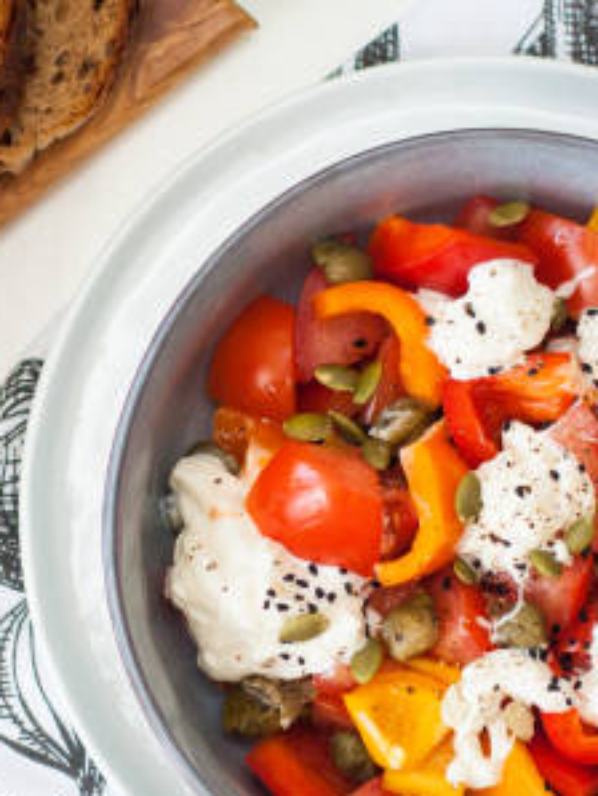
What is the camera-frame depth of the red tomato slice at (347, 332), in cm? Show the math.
Opposite edges: (309, 271), (309, 380)
True size parallel to the image plane ≈ 3.1 cm
Size in pixels = 380 − 271 = 109 px
Focal length ≈ 3330 px
Depth = focal length × true size / size in pixels = 3330 × 3.1 / 109 = 94.7 cm
